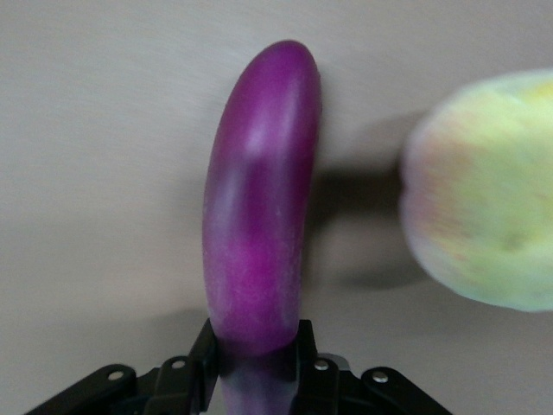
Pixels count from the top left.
1. Let me know the depth of pixel (311, 341).
14 centimeters.
2. Does the camera see pixel (15, 279) from a shorter distance than pixel (387, 254)? True or false?
False.
3. closest to cam between pixel (429, 16) and pixel (453, 309)?
Pixel (429, 16).
4. Tell me the distance between the camera and pixel (471, 14).
14 centimeters.
5. Not the pixel distance, the real one: how far is pixel (311, 341) from pixel (387, 254)?
6 centimeters.
6. If I'm looking through this camera, how far away is pixel (359, 255)?
16 centimeters.
